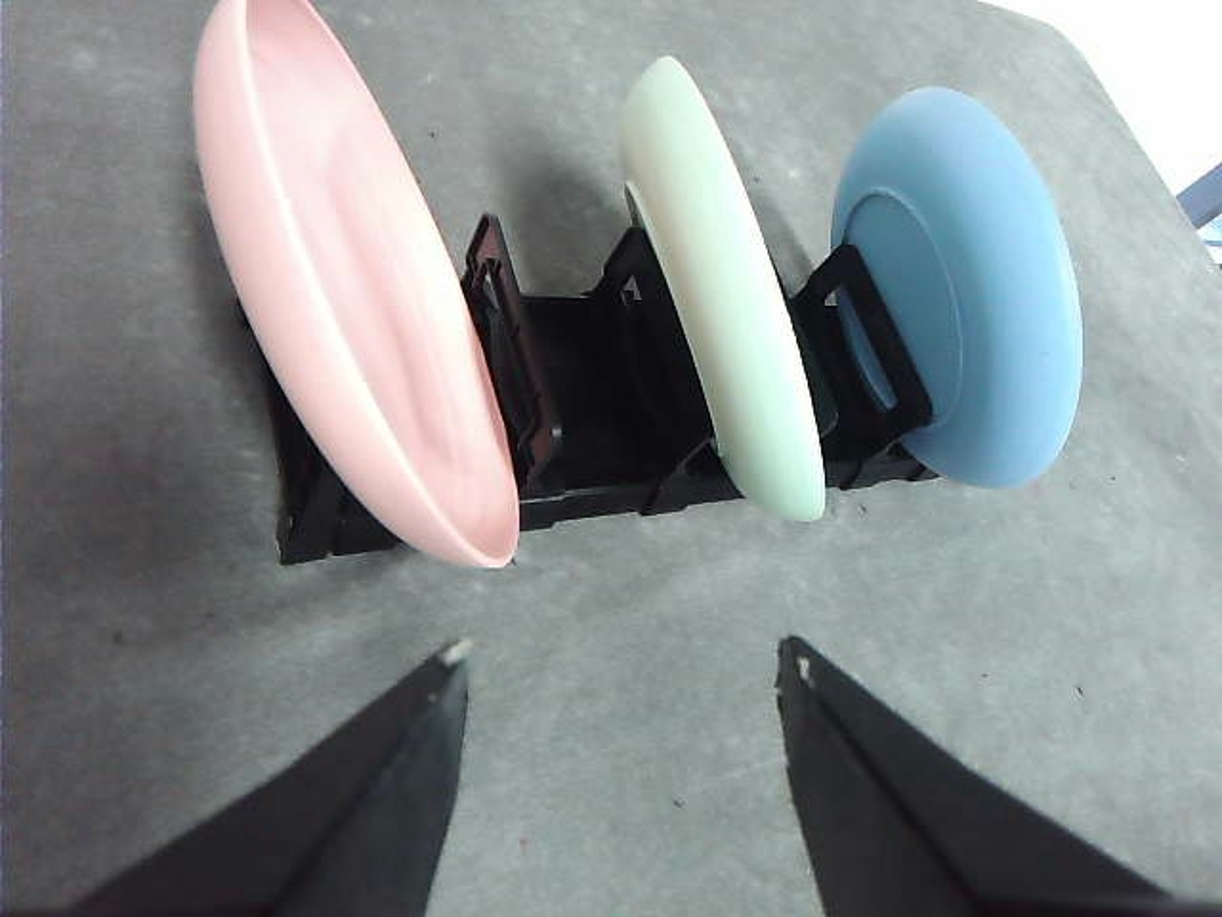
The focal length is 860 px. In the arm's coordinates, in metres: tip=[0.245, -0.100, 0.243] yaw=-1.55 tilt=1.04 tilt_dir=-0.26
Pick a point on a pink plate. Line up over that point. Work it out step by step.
Pink plate: pixel (354, 285)
Spot straight below the gripper: (351, 904)
Error right in the image ~ -0.048 m
Error up in the image ~ 0.182 m
Image right, in the arm's axes = (cos(yaw), sin(yaw)) = (cos(-1.55), sin(-1.55)) = (0.021, -1.000)
Image up, in the arm's axes = (-sin(yaw), cos(yaw)) = (1.000, 0.021)
Move = error right * image right + error up * image up = -0.048 * (0.021, -1.000) + 0.182 * (1.000, 0.021) = (0.181, 0.052) m
Goal = tip + move = (0.245, -0.100) + (0.181, 0.052) = (0.426, -0.048) m
Distance to move = sqrt(0.181**2 + 0.052**2) = 0.188 m
Lined up before the move (within 0.02 m)? 0.188 >= 0.02, so no
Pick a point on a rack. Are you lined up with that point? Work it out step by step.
Rack: pixel (590, 409)
Spot straight below the gripper: (351, 904)
Error right in the image ~ 0.069 m
Error up in the image ~ 0.213 m
Image right, in the arm's axes = (cos(yaw), sin(yaw)) = (cos(-1.55), sin(-1.55)) = (0.021, -1.000)
Image up, in the arm's axes = (-sin(yaw), cos(yaw)) = (1.000, 0.021)
Move = error right * image right + error up * image up = 0.069 * (0.021, -1.000) + 0.213 * (1.000, 0.021) = (0.214, -0.065) m
Goal = tip + move = (0.245, -0.100) + (0.214, -0.065) = (0.459, -0.165) m
Distance to move = sqrt(0.214**2 + (-0.065)**2) = 0.224 m
Lined up (within 0.02 m)? 0.224 >= 0.02, so no
